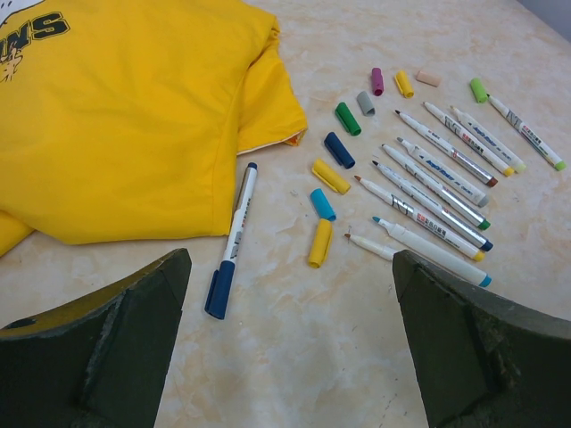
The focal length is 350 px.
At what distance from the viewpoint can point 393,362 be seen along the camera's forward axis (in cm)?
24.9

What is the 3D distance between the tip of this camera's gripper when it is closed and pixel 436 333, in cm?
6.5

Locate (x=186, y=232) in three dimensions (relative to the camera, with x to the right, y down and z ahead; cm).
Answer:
(-7.7, 1.3, 25.9)

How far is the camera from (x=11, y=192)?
223 millimetres

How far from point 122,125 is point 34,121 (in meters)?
0.06

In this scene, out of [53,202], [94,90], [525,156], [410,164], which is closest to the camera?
[53,202]

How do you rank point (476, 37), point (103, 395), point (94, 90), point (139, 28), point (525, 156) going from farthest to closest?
point (476, 37) → point (525, 156) → point (139, 28) → point (94, 90) → point (103, 395)

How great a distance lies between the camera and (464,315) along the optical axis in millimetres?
88

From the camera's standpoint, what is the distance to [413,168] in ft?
1.15

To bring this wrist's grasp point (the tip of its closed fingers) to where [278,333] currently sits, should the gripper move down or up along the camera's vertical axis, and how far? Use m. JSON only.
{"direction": "down", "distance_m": 0.065}

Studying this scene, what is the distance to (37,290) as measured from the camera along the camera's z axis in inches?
9.07

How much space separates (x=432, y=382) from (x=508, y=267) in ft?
0.85

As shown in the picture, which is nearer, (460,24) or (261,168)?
(261,168)

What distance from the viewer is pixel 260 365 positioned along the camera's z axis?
0.23 metres

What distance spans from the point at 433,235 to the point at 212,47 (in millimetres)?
272

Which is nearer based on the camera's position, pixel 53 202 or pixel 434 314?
pixel 434 314

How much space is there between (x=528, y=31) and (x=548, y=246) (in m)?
0.48

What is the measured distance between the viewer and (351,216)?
1.028 ft

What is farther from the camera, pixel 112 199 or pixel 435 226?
pixel 435 226

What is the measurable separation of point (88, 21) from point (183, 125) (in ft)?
0.37

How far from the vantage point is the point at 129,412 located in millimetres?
96

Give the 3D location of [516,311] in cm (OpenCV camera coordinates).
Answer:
(5.4, 2.3, 8.2)

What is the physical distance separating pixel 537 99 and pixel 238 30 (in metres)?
0.43

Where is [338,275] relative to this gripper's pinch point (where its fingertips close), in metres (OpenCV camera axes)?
(0.038, 0.030, 0.129)

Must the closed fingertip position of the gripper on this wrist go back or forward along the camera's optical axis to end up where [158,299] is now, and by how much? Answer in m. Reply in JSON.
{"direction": "back", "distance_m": 0.034}

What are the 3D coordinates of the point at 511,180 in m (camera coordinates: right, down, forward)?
(0.245, -0.038, 0.382)

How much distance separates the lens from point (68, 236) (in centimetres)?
23.7
